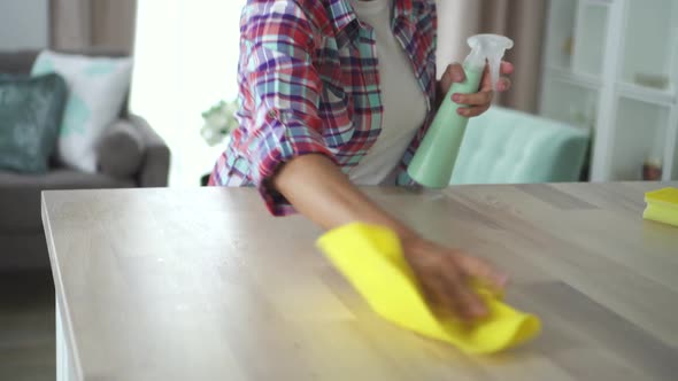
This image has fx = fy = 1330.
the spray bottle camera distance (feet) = 7
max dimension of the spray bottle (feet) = 1
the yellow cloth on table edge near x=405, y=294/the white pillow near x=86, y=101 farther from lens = white pillow
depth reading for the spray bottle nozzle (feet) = 7
